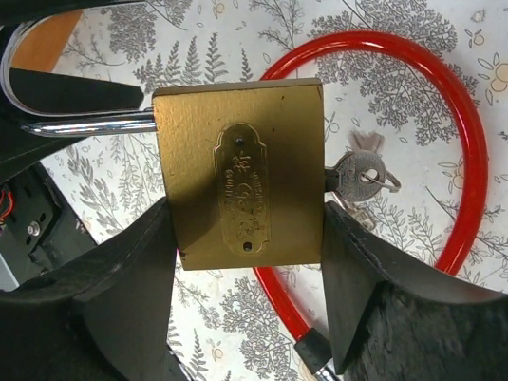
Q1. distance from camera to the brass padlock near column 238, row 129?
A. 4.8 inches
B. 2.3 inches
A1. A

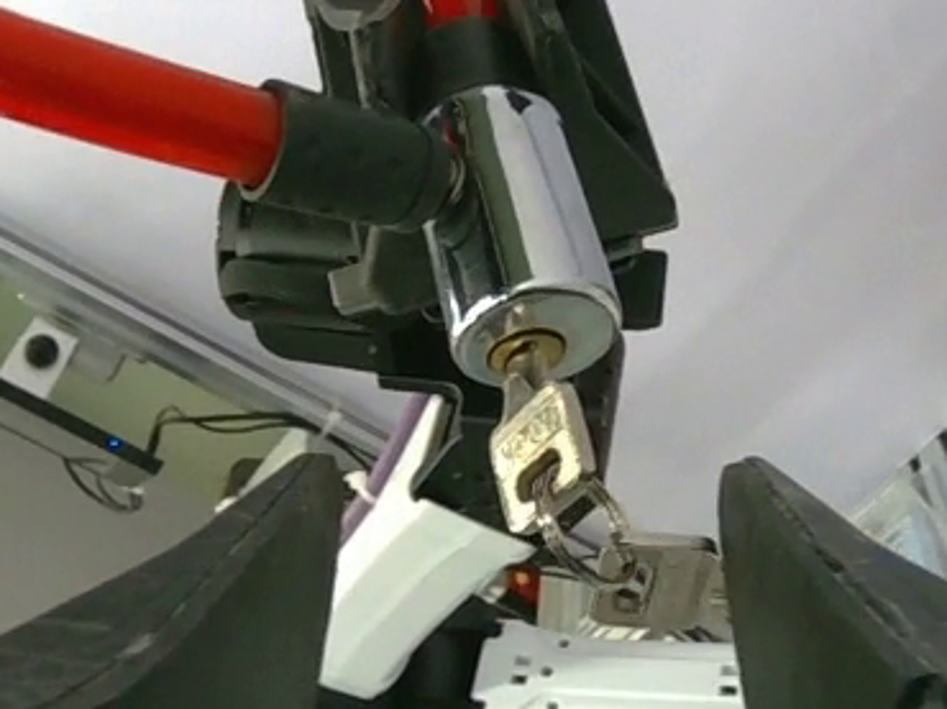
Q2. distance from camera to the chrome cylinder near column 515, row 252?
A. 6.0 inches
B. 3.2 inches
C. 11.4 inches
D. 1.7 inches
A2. A

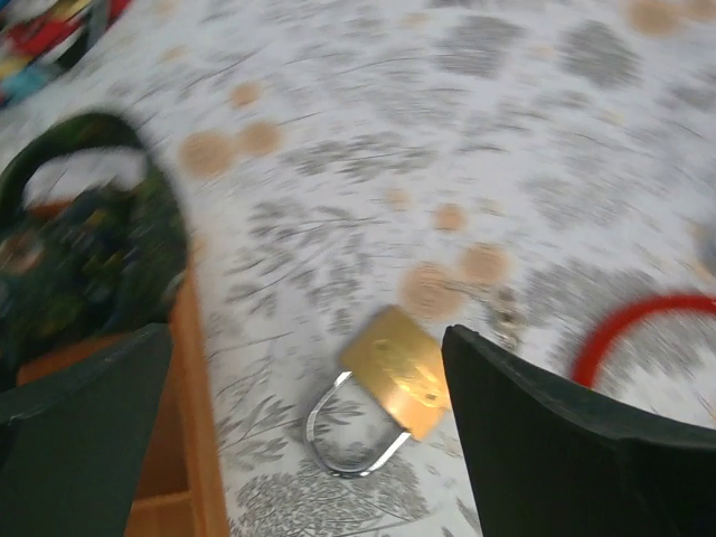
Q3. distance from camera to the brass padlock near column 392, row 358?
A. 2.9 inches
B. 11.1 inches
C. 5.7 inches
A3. B

